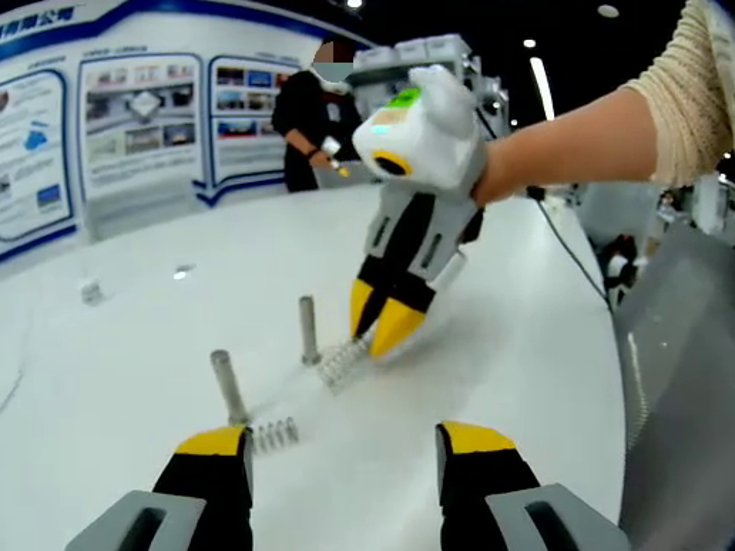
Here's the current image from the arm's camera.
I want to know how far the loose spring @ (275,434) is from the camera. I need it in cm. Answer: 16.9 cm
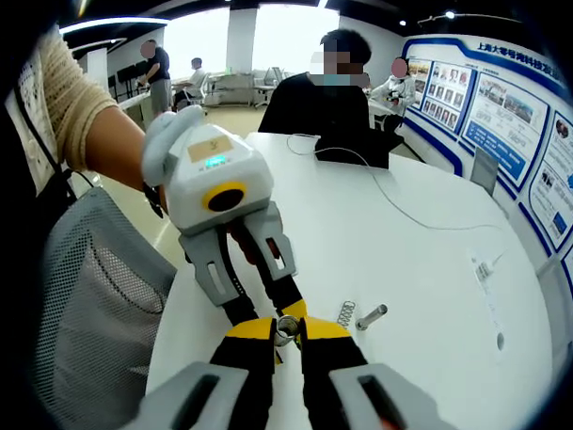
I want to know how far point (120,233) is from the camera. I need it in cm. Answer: 17.0 cm
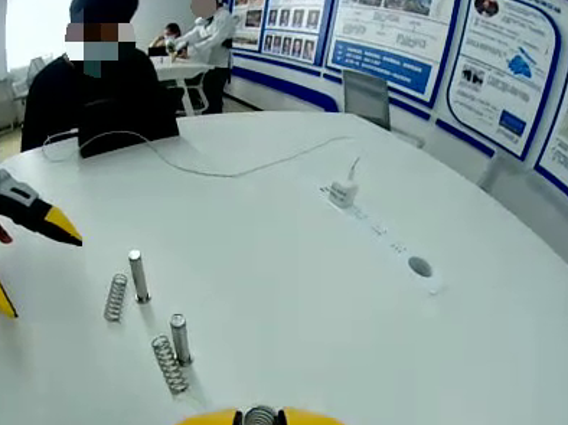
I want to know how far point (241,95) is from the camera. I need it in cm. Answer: 414.3 cm
